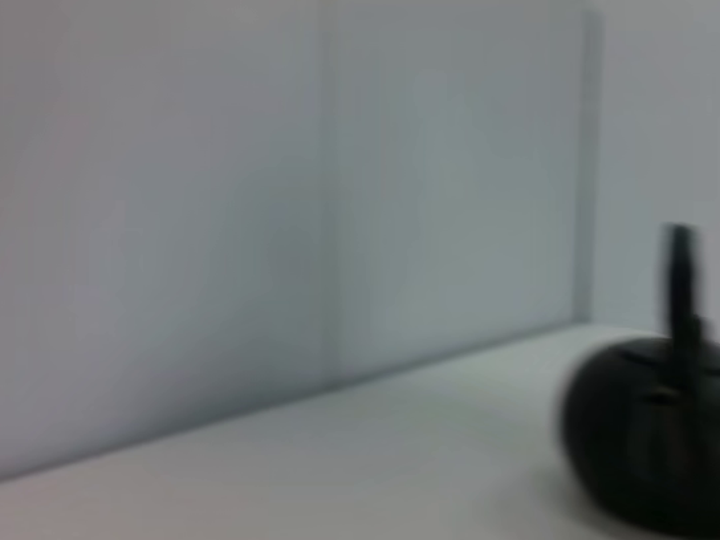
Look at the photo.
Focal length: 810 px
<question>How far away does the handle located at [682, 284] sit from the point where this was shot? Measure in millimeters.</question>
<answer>About 414 mm.</answer>
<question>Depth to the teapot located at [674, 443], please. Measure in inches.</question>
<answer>About 14.6 in.</answer>
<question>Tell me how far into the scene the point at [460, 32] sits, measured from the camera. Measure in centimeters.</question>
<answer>About 75.5 cm.</answer>
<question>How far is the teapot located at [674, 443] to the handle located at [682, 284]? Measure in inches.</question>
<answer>About 3.4 in.</answer>
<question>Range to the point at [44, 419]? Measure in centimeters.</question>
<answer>About 50.5 cm.</answer>
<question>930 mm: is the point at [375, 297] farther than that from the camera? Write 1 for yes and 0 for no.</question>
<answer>0</answer>
